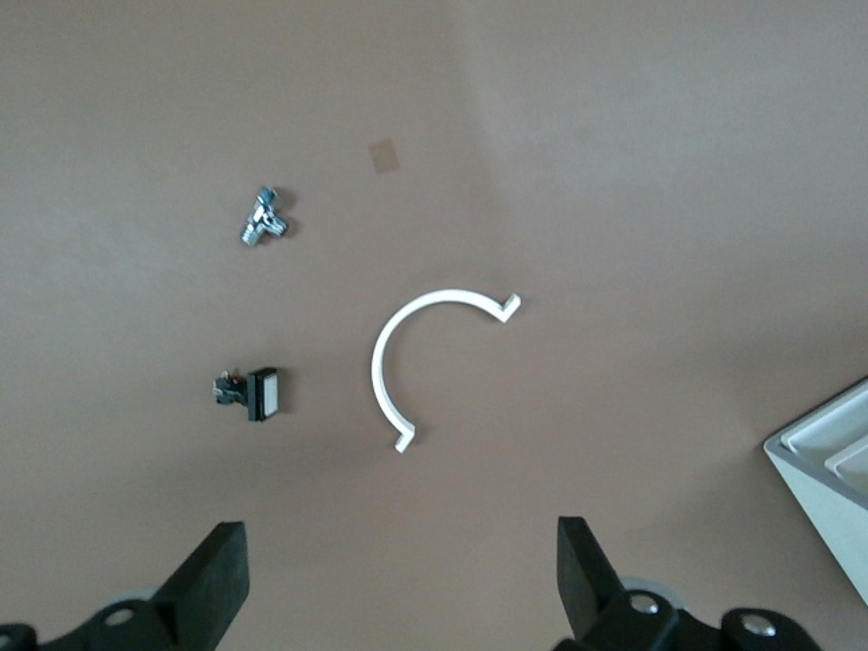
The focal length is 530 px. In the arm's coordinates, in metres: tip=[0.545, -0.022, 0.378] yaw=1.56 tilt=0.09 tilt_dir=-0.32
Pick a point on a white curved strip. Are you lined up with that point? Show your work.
White curved strip: pixel (379, 356)
Going straight down, the gripper lands at: (438, 329)
Offset right in the picture ≈ -0.059 m
Offset up in the picture ≈ -0.024 m
Picture right, in the arm's axes = (cos(yaw), sin(yaw)) = (cos(1.56), sin(1.56)) = (0.011, 1.000)
Picture up, in the arm's axes = (-sin(yaw), cos(yaw)) = (-1.000, 0.011)
Move = offset right * picture right + offset up * picture up = -0.059 * (0.011, 1.000) + (-0.024) * (-1.000, 0.011) = (0.023, -0.059) m
Target = tip + move = (0.545, -0.022) + (0.023, -0.059) = (0.568, -0.081) m
Distance to move = sqrt(0.023^2 + (-0.059)^2) = 0.063 m
Lined up (within 0.02 m)? 0.063 >= 0.02, so no
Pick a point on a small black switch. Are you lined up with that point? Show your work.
Small black switch: pixel (255, 395)
Going straight down, the gripper lands at: (438, 329)
Offset right in the picture ≈ -0.179 m
Offset up in the picture ≈ -0.058 m
Picture right, in the arm's axes = (cos(yaw), sin(yaw)) = (cos(1.56), sin(1.56)) = (0.011, 1.000)
Picture up, in the arm's axes = (-sin(yaw), cos(yaw)) = (-1.000, 0.011)
Move = offset right * picture right + offset up * picture up = -0.179 * (0.011, 1.000) + (-0.058) * (-1.000, 0.011) = (0.056, -0.180) m
Target = tip + move = (0.545, -0.022) + (0.056, -0.180) = (0.601, -0.202) m
Distance to move = sqrt(0.056^2 + (-0.180)^2) = 0.189 m
Lined up (within 0.02 m)? 0.189 >= 0.02, so no
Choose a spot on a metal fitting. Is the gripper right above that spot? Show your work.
Metal fitting: pixel (263, 220)
Going straight down, the gripper lands at: (438, 329)
Offset right in the picture ≈ -0.165 m
Offset up in the picture ≈ 0.111 m
Picture right, in the arm's axes = (cos(yaw), sin(yaw)) = (cos(1.56), sin(1.56)) = (0.011, 1.000)
Picture up, in the arm's axes = (-sin(yaw), cos(yaw)) = (-1.000, 0.011)
Move = offset right * picture right + offset up * picture up = -0.165 * (0.011, 1.000) + 0.111 * (-1.000, 0.011) = (-0.113, -0.164) m
Target = tip + move = (0.545, -0.022) + (-0.113, -0.164) = (0.432, -0.186) m
Distance to move = sqrt((-0.113)^2 + (-0.164)^2) = 0.199 m
Lined up (within 0.02 m)? 0.199 >= 0.02, so no
